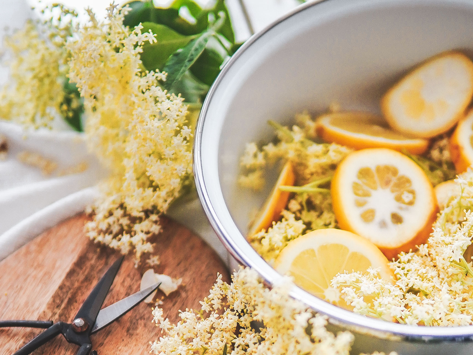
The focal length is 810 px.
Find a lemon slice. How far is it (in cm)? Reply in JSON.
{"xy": [329, 260], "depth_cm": 47.5}
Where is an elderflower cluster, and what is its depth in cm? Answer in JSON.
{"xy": [130, 133], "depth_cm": 55.9}
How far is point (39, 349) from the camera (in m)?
0.530
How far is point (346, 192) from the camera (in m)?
0.513
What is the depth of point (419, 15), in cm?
54.1
